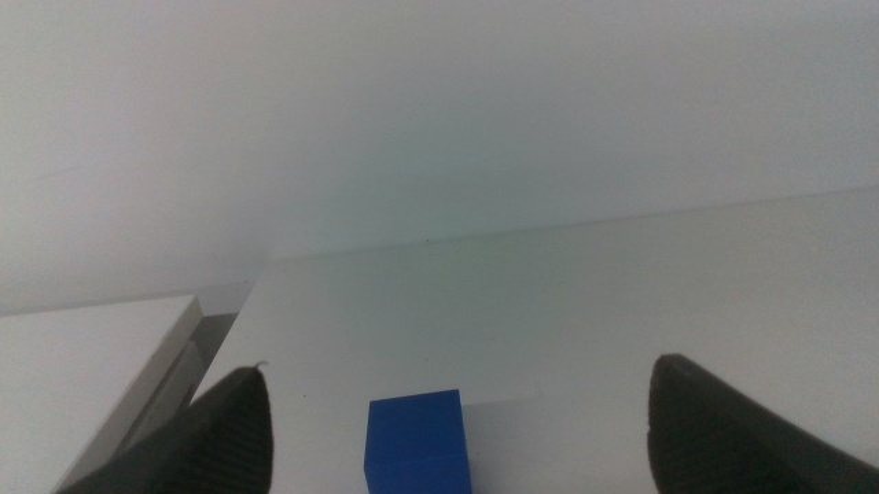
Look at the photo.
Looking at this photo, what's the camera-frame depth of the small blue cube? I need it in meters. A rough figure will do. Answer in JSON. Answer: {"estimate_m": 0.31}
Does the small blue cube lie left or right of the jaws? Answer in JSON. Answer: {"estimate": "left"}
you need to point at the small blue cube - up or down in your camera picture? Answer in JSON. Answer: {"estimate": "down"}
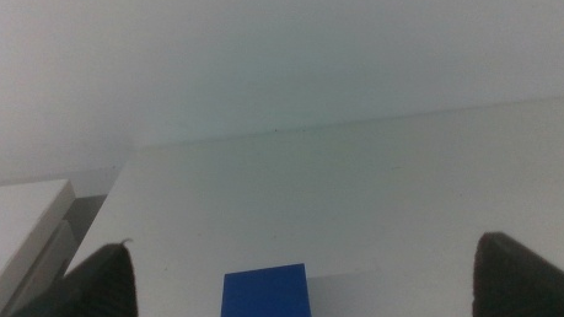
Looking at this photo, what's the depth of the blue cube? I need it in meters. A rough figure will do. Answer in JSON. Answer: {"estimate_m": 0.31}
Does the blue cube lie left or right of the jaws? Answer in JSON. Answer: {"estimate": "left"}
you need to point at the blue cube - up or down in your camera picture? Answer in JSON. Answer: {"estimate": "down"}
